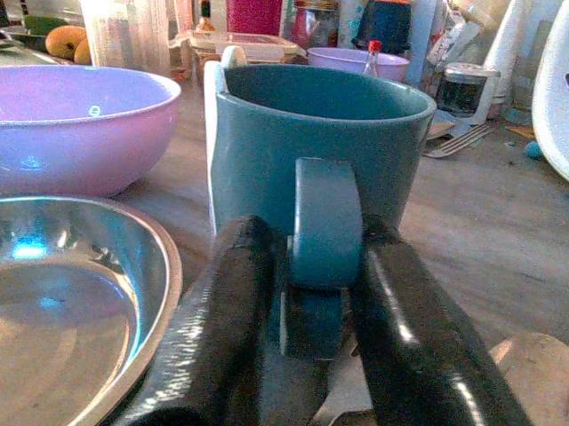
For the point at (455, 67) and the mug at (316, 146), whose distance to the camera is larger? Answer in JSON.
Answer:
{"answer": "point at (455, 67)"}
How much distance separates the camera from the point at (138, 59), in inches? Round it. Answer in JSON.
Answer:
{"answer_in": 17}
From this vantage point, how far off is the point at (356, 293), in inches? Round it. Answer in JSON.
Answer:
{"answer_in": 3}
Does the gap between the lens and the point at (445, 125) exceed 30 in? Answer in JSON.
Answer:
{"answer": false}
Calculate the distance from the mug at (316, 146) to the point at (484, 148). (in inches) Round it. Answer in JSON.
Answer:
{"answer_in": 13}
